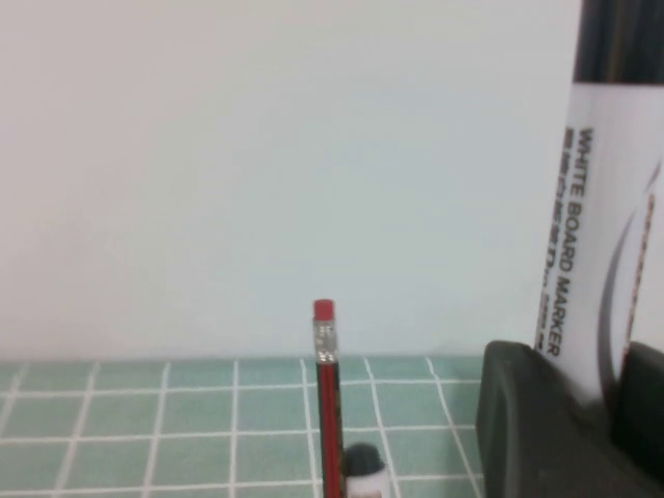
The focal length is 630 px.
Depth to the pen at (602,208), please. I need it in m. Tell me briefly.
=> The estimated depth of the pen at (602,208) from the camera is 0.093 m.
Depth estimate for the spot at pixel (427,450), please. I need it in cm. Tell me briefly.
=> From where the picture was taken, the spot at pixel (427,450) is about 41.6 cm away.
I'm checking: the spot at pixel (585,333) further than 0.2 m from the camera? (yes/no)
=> No
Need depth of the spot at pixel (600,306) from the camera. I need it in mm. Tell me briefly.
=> The camera is separated from the spot at pixel (600,306) by 98 mm.
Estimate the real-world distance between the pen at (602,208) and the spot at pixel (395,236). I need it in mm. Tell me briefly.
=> The Euclidean distance from the pen at (602,208) to the spot at pixel (395,236) measures 361 mm.
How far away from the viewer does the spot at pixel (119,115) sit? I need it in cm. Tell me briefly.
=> Relative to the camera, the spot at pixel (119,115) sits at a depth of 39.4 cm.
